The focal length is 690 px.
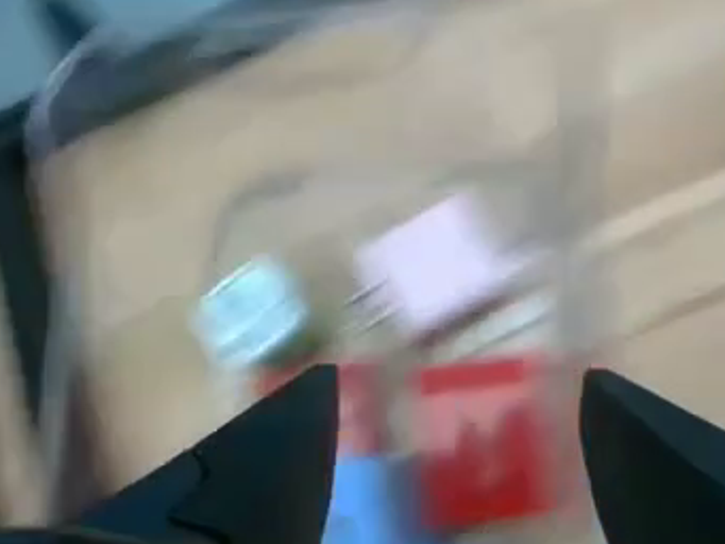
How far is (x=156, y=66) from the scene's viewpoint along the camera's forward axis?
32.9 centimetres

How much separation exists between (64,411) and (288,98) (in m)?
0.168

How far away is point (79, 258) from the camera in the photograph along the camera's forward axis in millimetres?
327

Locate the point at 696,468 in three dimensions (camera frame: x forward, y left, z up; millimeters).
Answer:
(70, -35, -20)

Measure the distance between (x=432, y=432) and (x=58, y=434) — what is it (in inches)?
6.24

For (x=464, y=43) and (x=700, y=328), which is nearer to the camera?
(x=700, y=328)

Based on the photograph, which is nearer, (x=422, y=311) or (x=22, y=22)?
(x=422, y=311)

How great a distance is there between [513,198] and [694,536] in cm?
22.5

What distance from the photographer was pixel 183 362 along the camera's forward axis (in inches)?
11.89

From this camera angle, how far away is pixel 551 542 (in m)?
0.248

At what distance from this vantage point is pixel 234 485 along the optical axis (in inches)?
2.65

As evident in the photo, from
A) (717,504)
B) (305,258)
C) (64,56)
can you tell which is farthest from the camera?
(64,56)

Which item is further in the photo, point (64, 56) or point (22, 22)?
point (22, 22)

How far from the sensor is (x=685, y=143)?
10.78 inches

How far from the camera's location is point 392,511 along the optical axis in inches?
9.38

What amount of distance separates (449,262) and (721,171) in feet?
0.387

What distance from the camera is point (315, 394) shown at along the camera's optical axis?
9.3 cm

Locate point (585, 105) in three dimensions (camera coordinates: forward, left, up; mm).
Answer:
(287, -95, 71)

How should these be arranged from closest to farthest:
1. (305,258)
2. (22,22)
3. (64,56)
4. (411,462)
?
(411,462) → (305,258) → (64,56) → (22,22)

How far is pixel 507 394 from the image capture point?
236 millimetres

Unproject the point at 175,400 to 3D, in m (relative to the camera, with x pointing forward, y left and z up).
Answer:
(0.299, 0.080, -0.055)

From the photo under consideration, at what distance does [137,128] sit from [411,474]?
21.1 cm

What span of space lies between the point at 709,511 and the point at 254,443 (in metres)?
0.048
